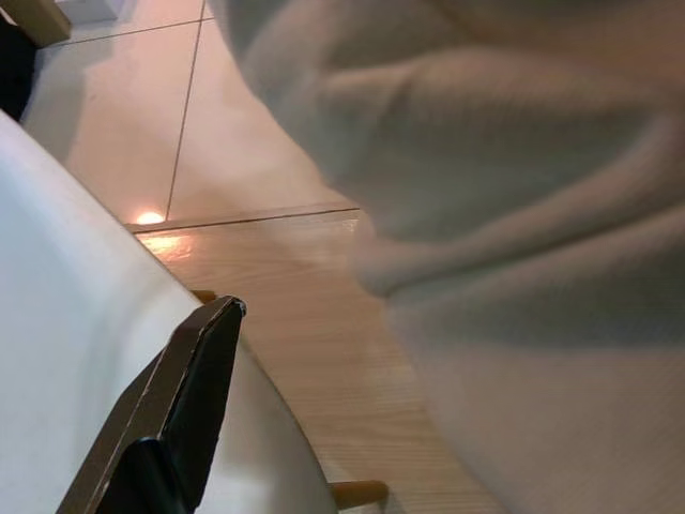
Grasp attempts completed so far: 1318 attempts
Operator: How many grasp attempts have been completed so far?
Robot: A total of 1318 grasp attempts have been completed so far.
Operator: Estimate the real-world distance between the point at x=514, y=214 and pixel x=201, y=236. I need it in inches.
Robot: 32.3 inches.
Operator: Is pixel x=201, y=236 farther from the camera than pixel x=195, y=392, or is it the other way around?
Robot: Pixel x=201, y=236.
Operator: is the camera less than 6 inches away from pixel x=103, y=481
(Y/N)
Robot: Y.
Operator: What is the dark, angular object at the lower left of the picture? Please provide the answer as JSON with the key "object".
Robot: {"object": "gripper finger"}
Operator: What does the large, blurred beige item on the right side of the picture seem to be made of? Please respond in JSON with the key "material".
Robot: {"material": "fabric"}
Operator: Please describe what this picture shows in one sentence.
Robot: The picture shows a dark gripper finger in front of a smooth white surface, with blurred beige fabric on the right and a floor of pale wood-look boards and light tiles below.
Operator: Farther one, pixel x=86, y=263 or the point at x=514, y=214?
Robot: Pixel x=86, y=263.
